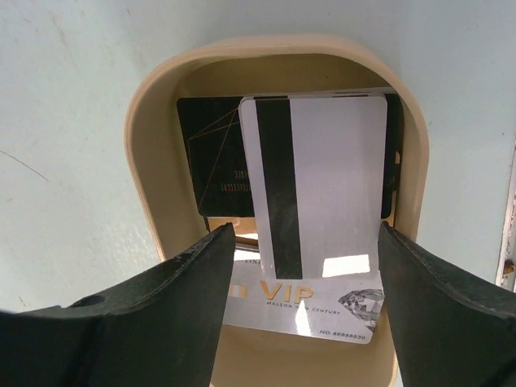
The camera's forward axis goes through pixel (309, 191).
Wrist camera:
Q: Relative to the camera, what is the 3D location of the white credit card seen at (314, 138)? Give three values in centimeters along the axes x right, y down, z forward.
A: (0.2, -2.0, 13.5)
